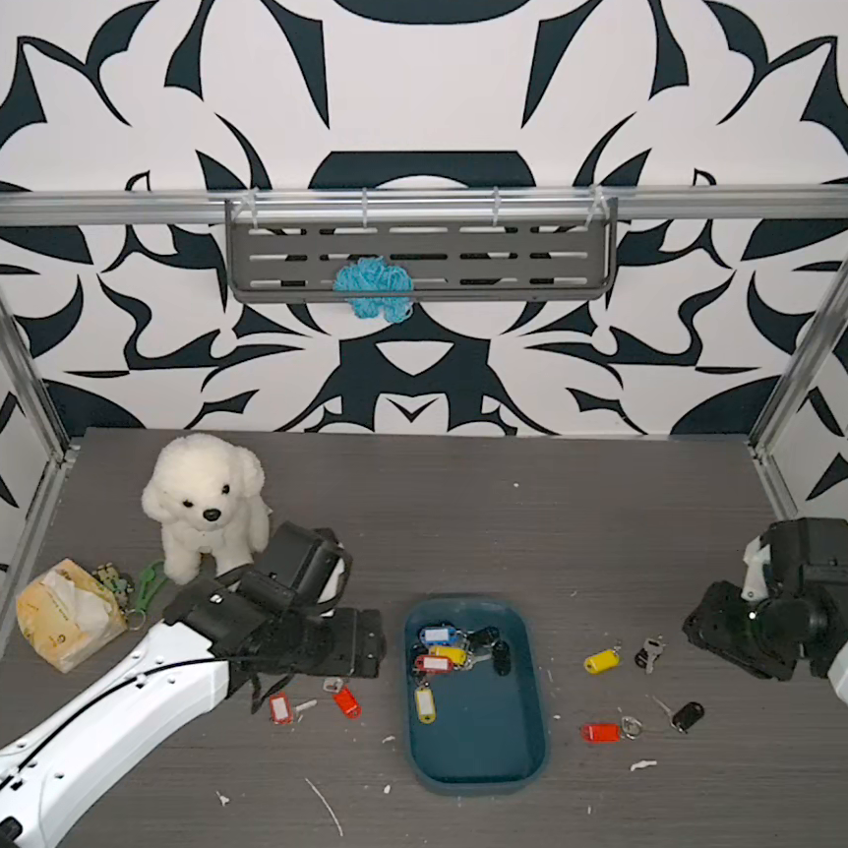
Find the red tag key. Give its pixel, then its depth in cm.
(631, 729), 91.6 cm
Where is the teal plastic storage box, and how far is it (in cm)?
(493, 735), 90.0 cm
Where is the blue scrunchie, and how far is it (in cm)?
(366, 273), 92.0 cm
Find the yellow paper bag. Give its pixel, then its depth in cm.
(68, 613), 95.9 cm
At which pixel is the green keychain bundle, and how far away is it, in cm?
(133, 597), 102.7 cm
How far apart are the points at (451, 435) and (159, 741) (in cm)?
84.0
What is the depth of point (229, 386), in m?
1.181
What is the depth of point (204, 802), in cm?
86.6
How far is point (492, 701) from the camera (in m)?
0.940
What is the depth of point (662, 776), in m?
0.887
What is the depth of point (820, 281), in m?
1.045
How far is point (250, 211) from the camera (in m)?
0.929
